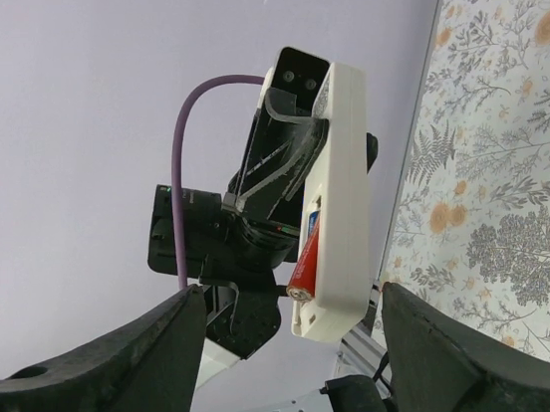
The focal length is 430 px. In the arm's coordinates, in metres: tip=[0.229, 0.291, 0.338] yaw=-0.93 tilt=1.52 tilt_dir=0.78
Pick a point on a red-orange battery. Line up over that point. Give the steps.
Red-orange battery: at (302, 283)
Going straight down, the gripper lands at: (329, 298)
Gap right in the image ≈ -0.008 m
Gap up in the image ≈ 0.009 m
Image right, in the arm's axes = (cos(yaw), sin(yaw)) = (cos(-0.93), sin(-0.93)) = (0.598, -0.802)
Image up, in the arm's axes = (-sin(yaw), cos(yaw)) = (0.802, 0.598)
Move = gap right * image right + gap up * image up = -0.008 * (0.598, -0.802) + 0.009 * (0.802, 0.598) = (0.002, 0.012) m
Goal = tip + move = (0.229, 0.291) + (0.002, 0.012) = (0.231, 0.303) m
Distance to move = sqrt(0.002^2 + 0.012^2) = 0.012 m
Lined up to begin with (within 0.02 m)? 0.012 < 0.02, so yes
